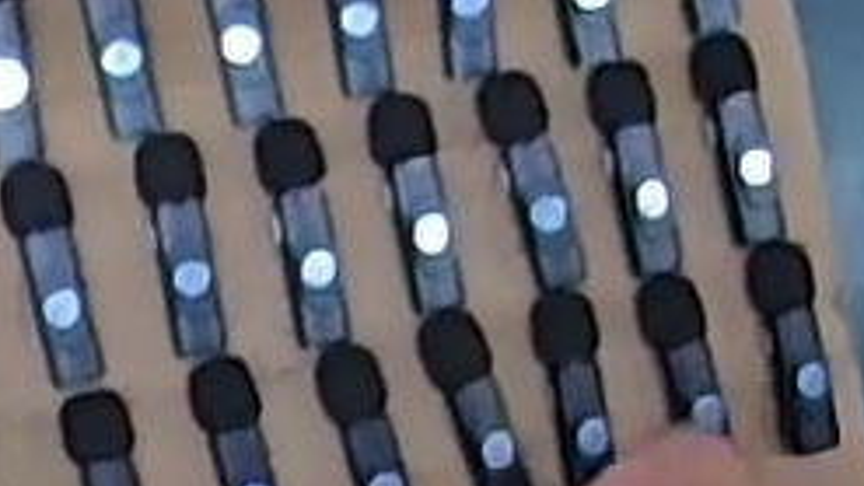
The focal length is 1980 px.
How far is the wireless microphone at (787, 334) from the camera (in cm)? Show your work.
Opposite edges: (771, 239), (818, 455)
Actual size across the view ~ 6.7 cm
Size in the image = sqrt((818 - 771)**2 + (455 - 239)**2) = 221 px
Depth = focal length * actual size / size in the image = 1980 * 6.7 / 221 = 60.0 cm
